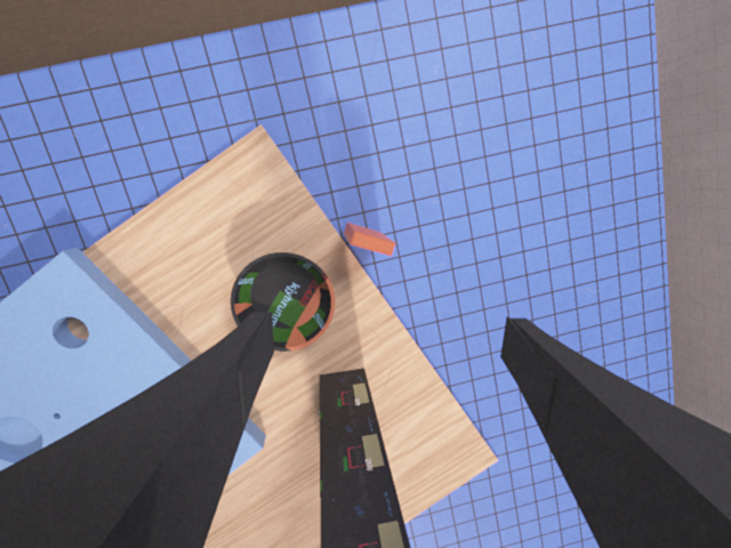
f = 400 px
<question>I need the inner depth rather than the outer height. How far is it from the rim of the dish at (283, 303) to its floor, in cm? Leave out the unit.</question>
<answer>1.7</answer>
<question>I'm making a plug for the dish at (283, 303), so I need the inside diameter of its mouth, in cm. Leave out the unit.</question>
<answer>5.9</answer>
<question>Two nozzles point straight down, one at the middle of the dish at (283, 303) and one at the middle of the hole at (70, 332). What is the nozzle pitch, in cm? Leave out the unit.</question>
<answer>13.0</answer>
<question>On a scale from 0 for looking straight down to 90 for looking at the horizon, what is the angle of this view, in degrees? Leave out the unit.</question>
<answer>14</answer>
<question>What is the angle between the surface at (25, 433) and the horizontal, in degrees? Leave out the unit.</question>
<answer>0</answer>
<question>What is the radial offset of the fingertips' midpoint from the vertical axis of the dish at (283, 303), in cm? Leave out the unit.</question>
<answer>5.0</answer>
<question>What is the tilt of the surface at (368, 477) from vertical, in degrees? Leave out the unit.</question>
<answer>0</answer>
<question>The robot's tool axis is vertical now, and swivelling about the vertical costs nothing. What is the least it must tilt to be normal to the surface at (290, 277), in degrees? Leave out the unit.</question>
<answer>0</answer>
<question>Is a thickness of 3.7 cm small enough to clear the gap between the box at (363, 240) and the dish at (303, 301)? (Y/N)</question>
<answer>N.</answer>
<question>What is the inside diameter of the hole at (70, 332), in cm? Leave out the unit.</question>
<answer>2.1</answer>
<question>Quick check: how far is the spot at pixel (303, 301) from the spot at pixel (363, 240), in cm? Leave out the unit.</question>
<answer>7.5</answer>
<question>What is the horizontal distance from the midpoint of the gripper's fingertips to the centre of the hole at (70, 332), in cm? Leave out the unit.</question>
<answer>17.8</answer>
